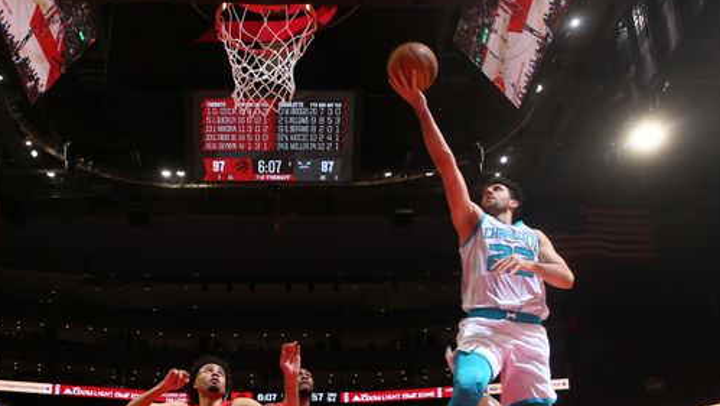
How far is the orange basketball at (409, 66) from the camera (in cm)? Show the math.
Edge pixels: (386, 66), (438, 66)
True size ≈ 29.4 cm
Size in the image = 438 - 386 = 52 px
Focal length ≈ 860 px
Distance = focal length * true size / size in the image = 860 * 29.4 / 52 = 486.2 cm
